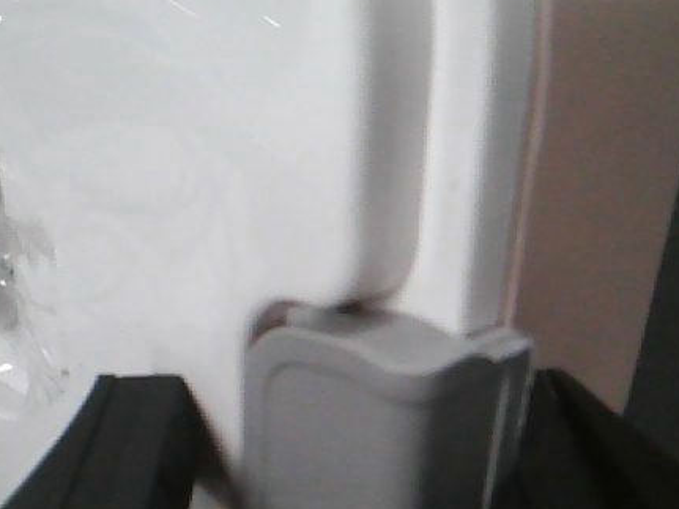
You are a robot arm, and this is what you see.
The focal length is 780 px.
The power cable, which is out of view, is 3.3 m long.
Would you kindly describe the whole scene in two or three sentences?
This is a blurry close-up of a smooth, glossy white surface with a raised, rounded edge. A grey piece with a curved top sits at the bottom between two dark shapes, and a brownish strip runs along the right. Something shiny and crinkled shows at the left edge.
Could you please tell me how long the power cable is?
The power cable is 3.3 m long.
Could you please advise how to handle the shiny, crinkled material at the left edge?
Touch it gently and avoid pulling on it, as it may snag or tear.
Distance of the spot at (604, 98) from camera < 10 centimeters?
yes
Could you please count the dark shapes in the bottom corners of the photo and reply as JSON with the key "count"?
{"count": 2}
